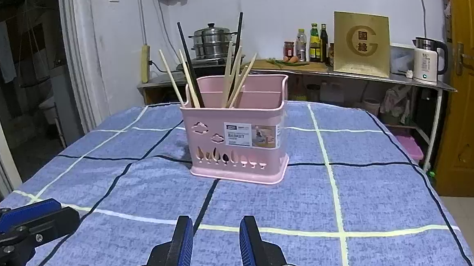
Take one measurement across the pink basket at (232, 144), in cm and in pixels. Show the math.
Physical size ≈ 14.0 cm
Edges: (185, 129), (282, 129)
Size in pixels = 282 − 185 = 97 px
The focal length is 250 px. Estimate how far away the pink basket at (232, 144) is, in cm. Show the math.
Depth = focal length × physical size / size in pixels = 250 × 14.0 / 97 = 36.1 cm
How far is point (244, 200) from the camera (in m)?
0.323
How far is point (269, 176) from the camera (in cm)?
35.1
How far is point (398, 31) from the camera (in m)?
1.124
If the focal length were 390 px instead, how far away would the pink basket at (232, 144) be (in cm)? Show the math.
Depth = focal length × physical size / size in pixels = 390 × 14.0 / 97 = 56.3 cm
